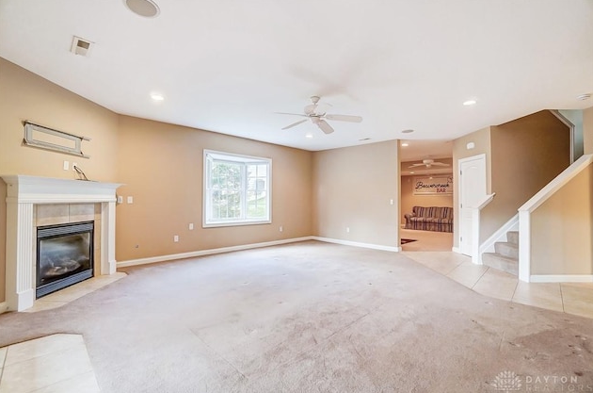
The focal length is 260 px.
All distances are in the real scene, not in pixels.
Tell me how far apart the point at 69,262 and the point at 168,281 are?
1.35 m

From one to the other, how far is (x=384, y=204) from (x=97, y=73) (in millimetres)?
5611

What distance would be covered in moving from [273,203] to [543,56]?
531 cm

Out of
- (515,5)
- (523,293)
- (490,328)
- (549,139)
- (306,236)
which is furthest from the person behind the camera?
(306,236)

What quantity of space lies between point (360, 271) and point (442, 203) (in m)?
8.55

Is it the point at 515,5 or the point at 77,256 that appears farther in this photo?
the point at 77,256

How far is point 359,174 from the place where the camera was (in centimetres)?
660

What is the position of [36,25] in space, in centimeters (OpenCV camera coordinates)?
(-219, -143, 216)

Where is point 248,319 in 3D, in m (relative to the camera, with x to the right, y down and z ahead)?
(-0.48, 1.20, 2.53)

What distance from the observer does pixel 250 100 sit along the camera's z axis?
143 inches

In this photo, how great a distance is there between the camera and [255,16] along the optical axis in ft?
6.53

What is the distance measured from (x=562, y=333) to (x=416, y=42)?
9.42 ft

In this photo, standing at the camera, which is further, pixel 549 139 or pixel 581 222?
pixel 549 139

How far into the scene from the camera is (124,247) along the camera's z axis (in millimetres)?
4423

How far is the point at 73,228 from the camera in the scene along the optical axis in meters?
3.56

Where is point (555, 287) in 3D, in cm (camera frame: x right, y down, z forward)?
(346, 122, 344)

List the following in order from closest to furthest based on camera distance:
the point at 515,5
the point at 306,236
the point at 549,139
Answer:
the point at 515,5, the point at 549,139, the point at 306,236

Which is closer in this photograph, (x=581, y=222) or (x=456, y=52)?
(x=456, y=52)

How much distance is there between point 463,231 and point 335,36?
512 cm

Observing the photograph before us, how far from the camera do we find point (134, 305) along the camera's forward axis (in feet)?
9.25

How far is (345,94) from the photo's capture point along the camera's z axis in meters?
3.44

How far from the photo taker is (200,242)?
530 centimetres

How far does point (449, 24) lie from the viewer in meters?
2.06
